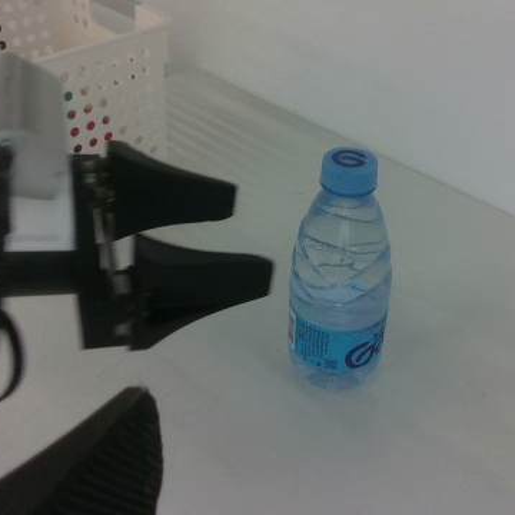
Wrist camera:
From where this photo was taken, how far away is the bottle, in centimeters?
36.8
